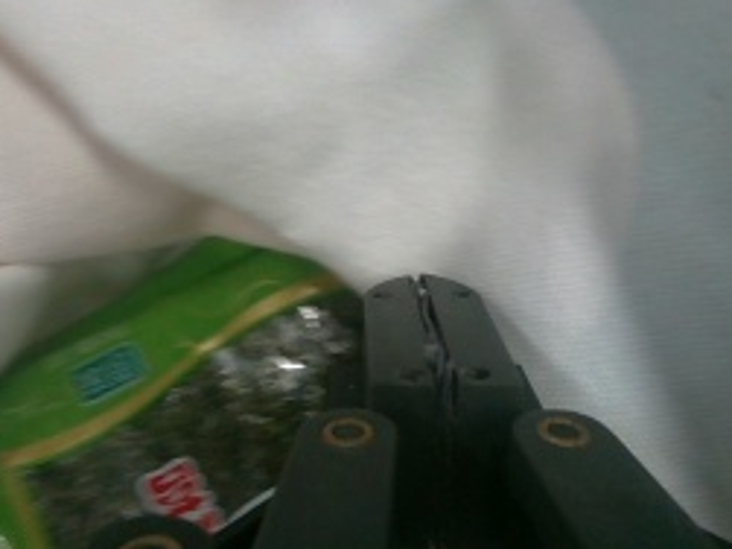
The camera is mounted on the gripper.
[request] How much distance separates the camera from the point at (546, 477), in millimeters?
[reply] 63 mm
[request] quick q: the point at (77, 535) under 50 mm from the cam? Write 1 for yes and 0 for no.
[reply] 0
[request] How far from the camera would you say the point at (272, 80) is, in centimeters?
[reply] 8.7 cm
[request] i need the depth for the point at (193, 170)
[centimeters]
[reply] 9.3 cm
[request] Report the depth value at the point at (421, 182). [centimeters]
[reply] 9.7 cm
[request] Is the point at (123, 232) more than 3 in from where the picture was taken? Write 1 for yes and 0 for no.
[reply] 1
